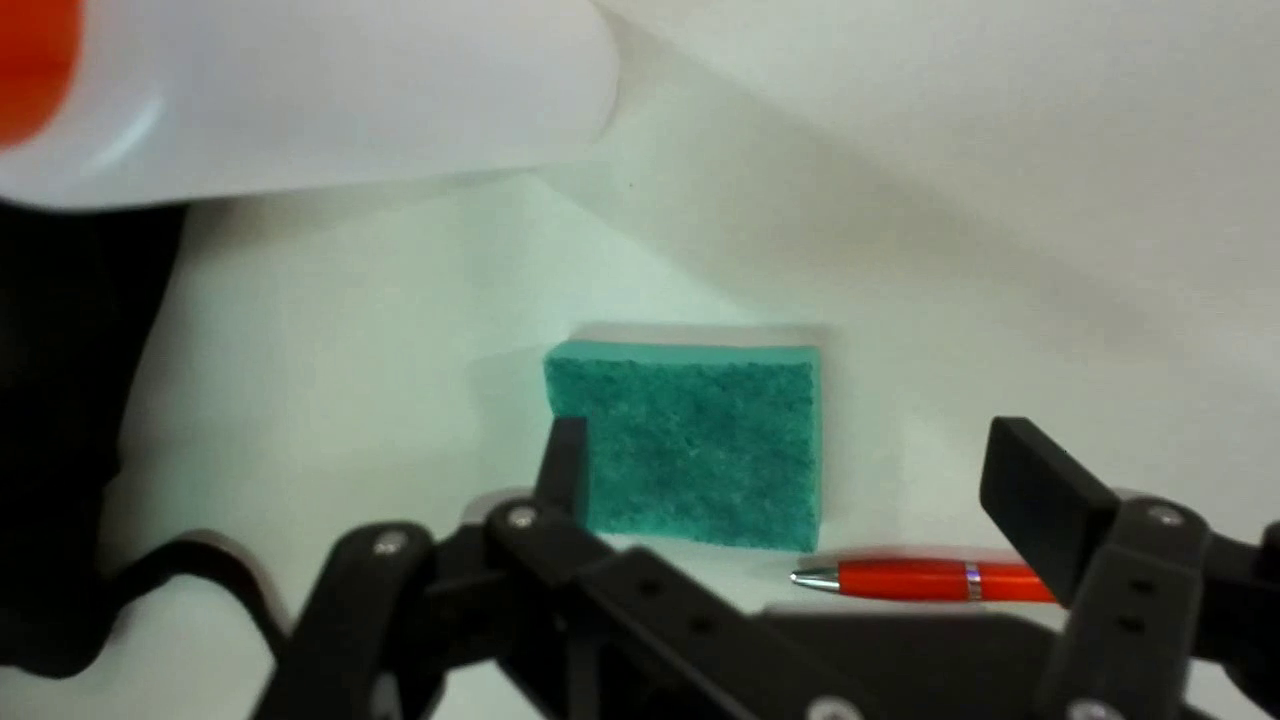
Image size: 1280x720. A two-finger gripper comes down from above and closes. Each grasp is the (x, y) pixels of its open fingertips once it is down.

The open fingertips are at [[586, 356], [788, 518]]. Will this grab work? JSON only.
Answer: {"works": false, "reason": "too_narrow"}

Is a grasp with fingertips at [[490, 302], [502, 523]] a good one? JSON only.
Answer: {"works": false, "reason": "misses"}

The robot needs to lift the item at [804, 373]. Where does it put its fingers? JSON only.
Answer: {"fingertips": [[683, 310], [689, 552]]}

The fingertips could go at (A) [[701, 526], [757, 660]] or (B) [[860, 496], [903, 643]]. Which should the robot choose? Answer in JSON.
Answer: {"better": "B", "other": "misses"}

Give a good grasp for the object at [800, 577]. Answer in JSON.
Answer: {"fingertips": [[905, 524], [907, 614]]}

